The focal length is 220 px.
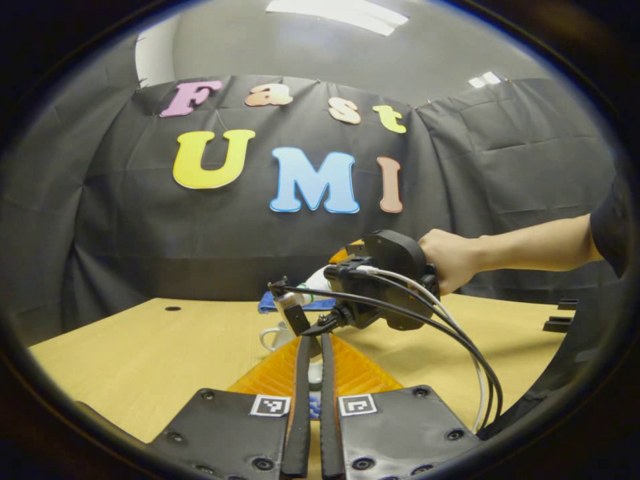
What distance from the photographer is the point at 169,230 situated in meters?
0.67

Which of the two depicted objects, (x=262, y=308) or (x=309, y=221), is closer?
(x=262, y=308)

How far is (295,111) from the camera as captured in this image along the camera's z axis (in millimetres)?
895

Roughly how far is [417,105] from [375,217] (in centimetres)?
118.6

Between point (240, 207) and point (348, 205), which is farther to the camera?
point (348, 205)

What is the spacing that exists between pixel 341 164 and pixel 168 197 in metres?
0.77

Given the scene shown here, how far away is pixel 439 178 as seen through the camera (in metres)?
1.02

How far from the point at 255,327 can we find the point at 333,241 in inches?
19.95

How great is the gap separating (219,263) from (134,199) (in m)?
0.50

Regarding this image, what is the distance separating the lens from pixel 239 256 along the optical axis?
0.75 meters

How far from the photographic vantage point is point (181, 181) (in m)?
0.69

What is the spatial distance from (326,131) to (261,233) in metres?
0.66

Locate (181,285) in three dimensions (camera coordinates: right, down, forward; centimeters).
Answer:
(-54.1, 20.1, 68.5)

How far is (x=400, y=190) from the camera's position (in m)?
1.03

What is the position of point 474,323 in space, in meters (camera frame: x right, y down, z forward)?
(0.416, 0.246, 0.414)

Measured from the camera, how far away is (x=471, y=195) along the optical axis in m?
0.87

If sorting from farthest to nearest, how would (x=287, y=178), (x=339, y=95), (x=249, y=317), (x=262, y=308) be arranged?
(x=339, y=95) > (x=287, y=178) > (x=262, y=308) > (x=249, y=317)

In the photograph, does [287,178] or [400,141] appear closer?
[287,178]

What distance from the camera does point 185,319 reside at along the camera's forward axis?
0.48 meters

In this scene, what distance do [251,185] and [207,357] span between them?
2.281ft

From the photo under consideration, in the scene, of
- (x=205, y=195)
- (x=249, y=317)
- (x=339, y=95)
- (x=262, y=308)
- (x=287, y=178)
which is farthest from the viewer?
(x=339, y=95)

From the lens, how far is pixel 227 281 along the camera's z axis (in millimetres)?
738

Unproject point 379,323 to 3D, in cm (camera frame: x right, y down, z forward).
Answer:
(15.9, 24.9, 51.2)
